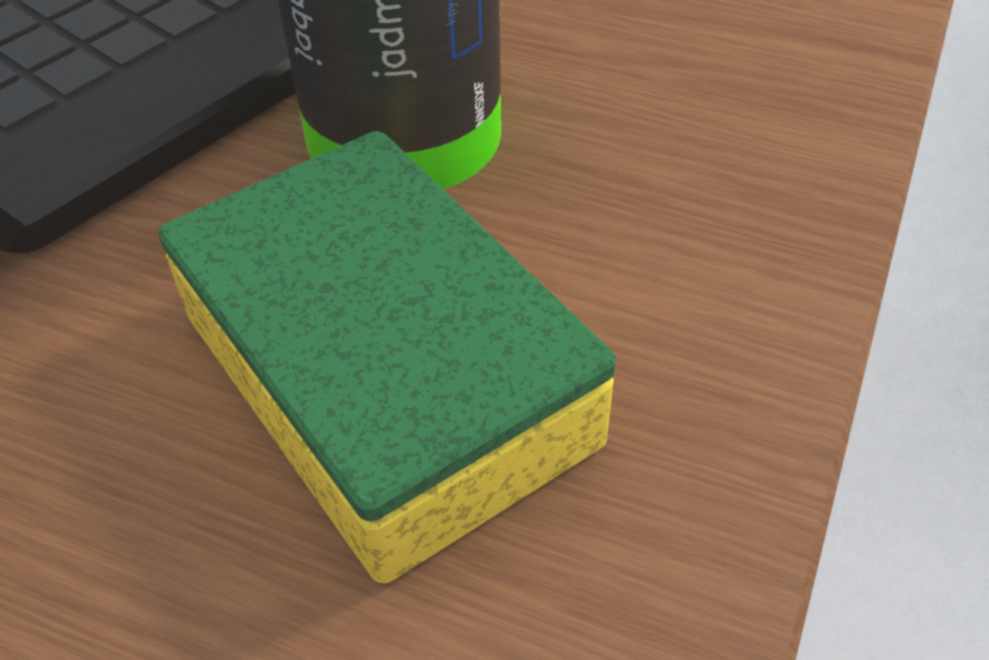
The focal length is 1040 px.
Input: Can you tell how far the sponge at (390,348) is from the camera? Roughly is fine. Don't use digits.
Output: Eight inches.
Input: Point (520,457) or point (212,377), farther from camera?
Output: Point (212,377).
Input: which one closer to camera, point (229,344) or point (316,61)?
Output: Point (229,344).
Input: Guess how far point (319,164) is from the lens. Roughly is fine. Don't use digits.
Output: Ten inches.
